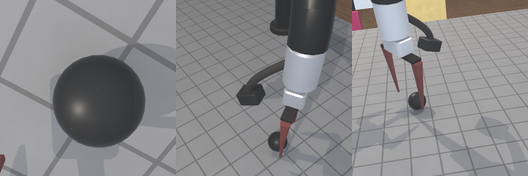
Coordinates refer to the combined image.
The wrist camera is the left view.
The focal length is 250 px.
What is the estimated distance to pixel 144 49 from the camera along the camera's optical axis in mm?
123

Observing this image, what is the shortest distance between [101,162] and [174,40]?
3.05 inches

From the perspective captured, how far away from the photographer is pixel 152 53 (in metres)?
0.123

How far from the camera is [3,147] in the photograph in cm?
14.5

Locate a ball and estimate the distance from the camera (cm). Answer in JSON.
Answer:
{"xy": [99, 101], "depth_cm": 9.1}

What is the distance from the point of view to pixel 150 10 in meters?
0.116

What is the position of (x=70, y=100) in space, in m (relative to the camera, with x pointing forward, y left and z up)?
(0.095, 0.007, -0.005)

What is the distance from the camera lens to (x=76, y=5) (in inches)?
4.57

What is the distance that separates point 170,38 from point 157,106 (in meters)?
0.035

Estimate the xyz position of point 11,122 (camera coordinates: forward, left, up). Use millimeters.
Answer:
(139, 42, -19)

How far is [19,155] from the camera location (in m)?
0.147

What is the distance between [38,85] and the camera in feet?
0.428

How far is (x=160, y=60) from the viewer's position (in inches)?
4.90
